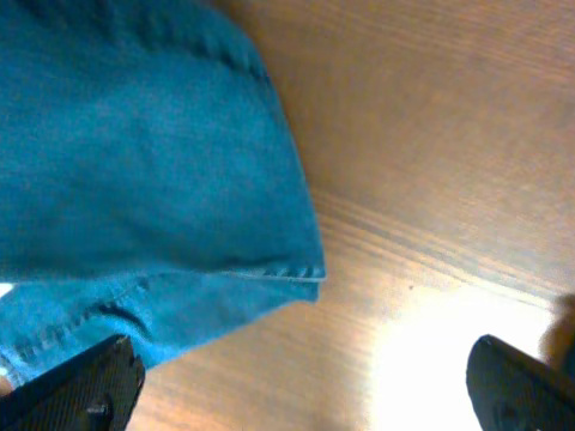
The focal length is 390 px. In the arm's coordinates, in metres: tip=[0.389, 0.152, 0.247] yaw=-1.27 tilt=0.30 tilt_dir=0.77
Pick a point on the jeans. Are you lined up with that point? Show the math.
Jeans: at (102, 156)
Spot straight below the gripper: (343, 207)
Gap right in the image ≈ -0.211 m
Gap up in the image ≈ 0.045 m
Image right, in the arm's axes = (cos(yaw), sin(yaw)) = (cos(-1.27), sin(-1.27)) = (0.296, -0.955)
Image up, in the arm's axes = (-sin(yaw), cos(yaw)) = (0.955, 0.296)
Move = gap right · image right + gap up · image up = -0.211 · (0.296, -0.955) + 0.045 · (0.955, 0.296) = (-0.019, 0.215) m
Goal = tip + move = (0.389, 0.152) + (-0.019, 0.215) = (0.370, 0.367) m
Length of the move = √((-0.019)² + 0.215²) = 0.216 m
Lined up (within 0.02 m)? 0.216 ≥ 0.02, so no
